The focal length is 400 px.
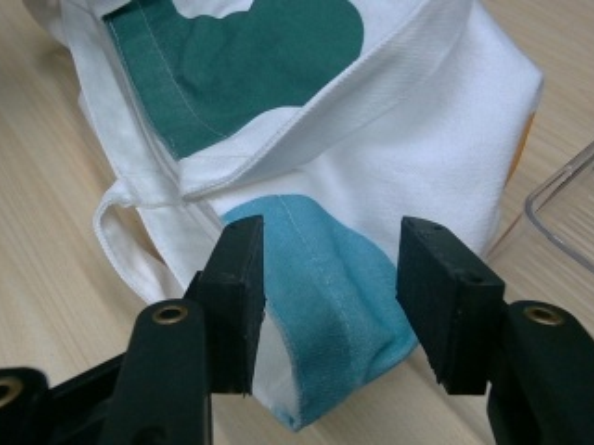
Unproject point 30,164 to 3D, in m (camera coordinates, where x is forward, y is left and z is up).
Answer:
(0.243, 0.161, 0.035)

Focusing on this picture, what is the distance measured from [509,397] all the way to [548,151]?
0.24 meters

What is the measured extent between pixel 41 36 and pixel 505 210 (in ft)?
1.18

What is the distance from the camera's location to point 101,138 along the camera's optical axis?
21.8cm

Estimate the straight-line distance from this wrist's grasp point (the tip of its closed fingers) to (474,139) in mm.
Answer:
85

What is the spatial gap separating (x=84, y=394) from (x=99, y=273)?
155mm

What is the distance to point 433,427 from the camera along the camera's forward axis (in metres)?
0.17

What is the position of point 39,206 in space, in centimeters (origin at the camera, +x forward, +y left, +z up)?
(22.6, 14.4, 0.9)

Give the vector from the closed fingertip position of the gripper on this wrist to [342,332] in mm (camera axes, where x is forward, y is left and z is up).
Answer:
(26, -6, -31)

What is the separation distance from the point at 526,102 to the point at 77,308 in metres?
0.22

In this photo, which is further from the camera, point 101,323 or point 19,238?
point 19,238

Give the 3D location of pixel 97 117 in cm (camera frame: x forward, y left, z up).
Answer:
(22.2, 11.0, 5.8)

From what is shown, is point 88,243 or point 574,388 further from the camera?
point 88,243

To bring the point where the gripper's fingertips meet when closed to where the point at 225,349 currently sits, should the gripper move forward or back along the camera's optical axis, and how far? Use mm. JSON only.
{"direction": "back", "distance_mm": 38}

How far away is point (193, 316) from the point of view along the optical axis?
2.69 inches

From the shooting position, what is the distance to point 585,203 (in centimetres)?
23.2

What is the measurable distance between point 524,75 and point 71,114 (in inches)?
10.38

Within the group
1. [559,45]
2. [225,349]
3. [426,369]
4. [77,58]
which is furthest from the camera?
[559,45]

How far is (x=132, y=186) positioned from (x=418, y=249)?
15.9 cm

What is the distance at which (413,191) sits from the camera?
160mm

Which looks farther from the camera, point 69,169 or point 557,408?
point 69,169

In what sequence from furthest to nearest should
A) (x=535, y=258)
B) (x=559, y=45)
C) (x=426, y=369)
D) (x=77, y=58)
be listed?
(x=559, y=45) → (x=77, y=58) → (x=535, y=258) → (x=426, y=369)

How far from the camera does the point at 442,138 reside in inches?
6.35

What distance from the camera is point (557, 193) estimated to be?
0.23 metres

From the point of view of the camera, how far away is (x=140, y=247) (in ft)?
0.62

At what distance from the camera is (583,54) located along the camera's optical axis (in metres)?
0.31

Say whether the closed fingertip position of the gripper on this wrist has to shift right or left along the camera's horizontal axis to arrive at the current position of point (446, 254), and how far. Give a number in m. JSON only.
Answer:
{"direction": "right", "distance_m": 0.021}
